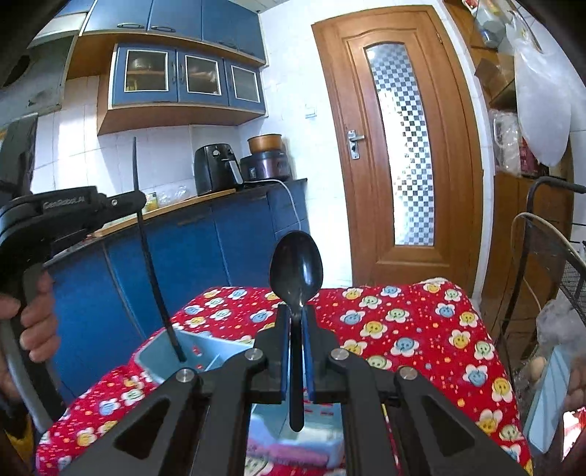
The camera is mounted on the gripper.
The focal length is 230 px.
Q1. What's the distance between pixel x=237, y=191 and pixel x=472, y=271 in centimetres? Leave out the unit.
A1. 141.1

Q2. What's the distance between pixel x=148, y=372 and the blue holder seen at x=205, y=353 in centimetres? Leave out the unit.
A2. 6.6

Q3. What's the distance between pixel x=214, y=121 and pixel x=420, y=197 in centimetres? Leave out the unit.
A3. 141.4

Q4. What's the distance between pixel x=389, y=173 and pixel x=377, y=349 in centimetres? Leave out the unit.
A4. 115.5

